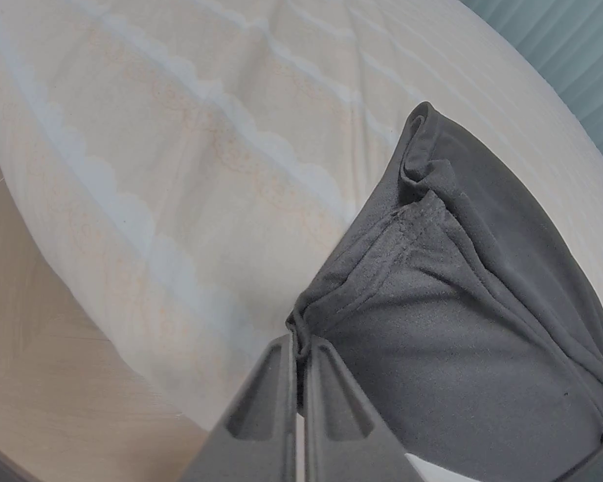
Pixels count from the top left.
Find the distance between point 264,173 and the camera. About 120 millimeters from the camera.
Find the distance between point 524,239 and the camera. About 165 millimeters from the camera.
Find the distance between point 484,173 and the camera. About 155 millimeters from the camera.
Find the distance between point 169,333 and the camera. About 92 millimeters from the camera.
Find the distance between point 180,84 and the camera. About 120 millimeters from the camera.
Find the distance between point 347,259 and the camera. About 112 millimeters from the camera.
